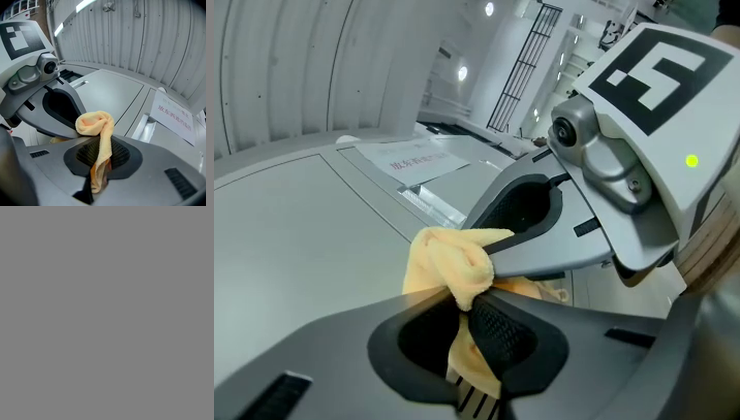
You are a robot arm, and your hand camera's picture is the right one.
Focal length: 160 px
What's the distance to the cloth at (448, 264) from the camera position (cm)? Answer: around 9.6 centimetres
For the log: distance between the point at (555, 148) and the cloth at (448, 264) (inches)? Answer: around 4.3 inches
